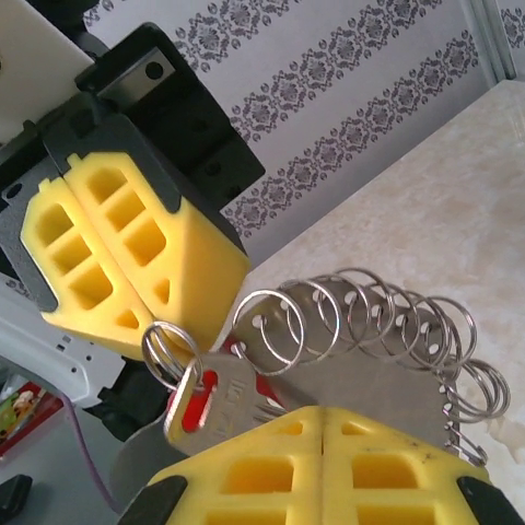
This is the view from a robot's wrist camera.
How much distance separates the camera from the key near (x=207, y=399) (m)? 0.110 m.
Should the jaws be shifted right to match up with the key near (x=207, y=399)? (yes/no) No.
